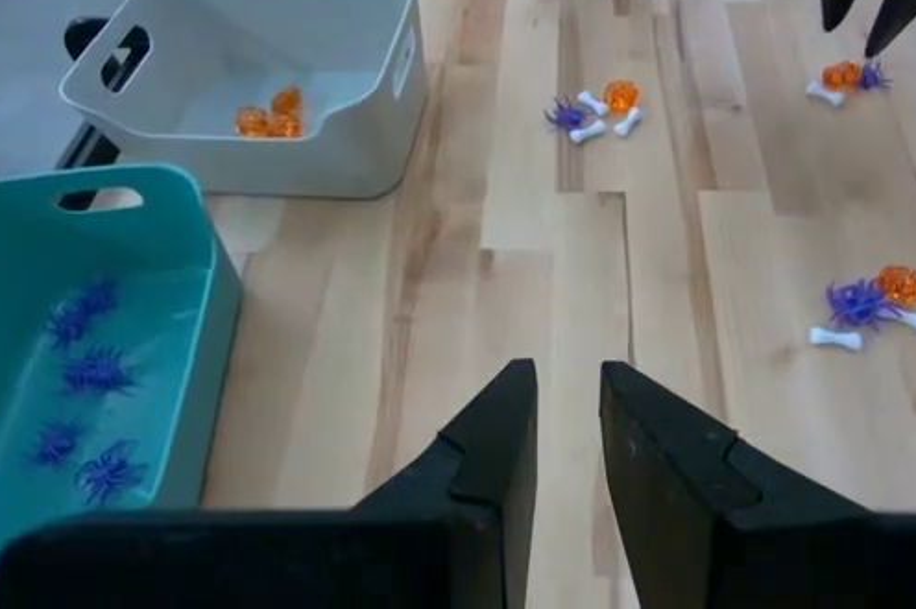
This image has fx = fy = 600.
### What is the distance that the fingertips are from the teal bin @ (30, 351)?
It measures 14.2 inches.

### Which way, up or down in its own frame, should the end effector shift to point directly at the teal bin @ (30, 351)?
Shift down.

